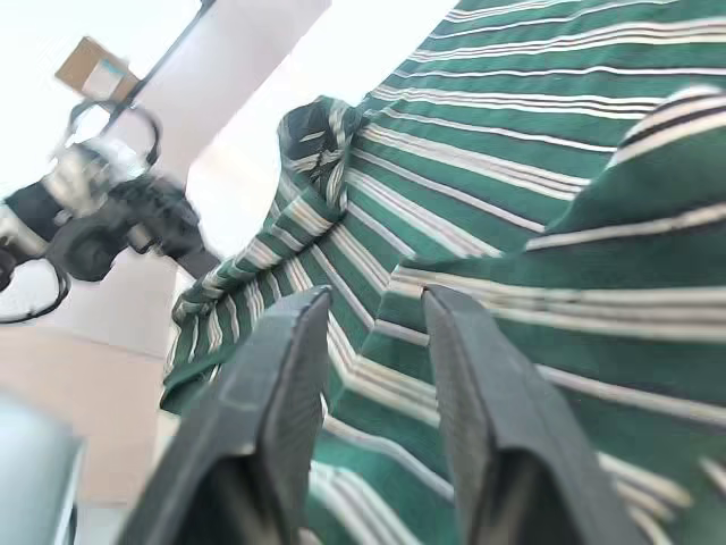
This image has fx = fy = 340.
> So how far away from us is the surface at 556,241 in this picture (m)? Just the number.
0.119
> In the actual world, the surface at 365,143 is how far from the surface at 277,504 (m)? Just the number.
0.297
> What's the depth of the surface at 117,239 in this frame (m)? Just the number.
0.291
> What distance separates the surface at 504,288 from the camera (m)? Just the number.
0.130
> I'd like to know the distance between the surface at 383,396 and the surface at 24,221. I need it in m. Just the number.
0.328
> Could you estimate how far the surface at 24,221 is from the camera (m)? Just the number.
0.275
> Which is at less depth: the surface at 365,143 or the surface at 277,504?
surface at 277,504
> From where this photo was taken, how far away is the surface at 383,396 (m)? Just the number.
0.143
